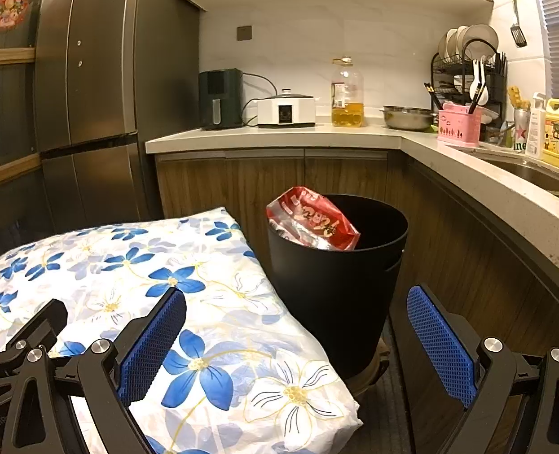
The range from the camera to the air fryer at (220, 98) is 118cm.
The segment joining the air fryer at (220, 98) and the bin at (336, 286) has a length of 114cm.
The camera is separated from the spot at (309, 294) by 37cm.
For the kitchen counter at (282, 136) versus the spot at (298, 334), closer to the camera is the spot at (298, 334).
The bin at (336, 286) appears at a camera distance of 35cm.
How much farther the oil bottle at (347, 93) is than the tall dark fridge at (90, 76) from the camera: 34cm.
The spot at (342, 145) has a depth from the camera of 88cm.
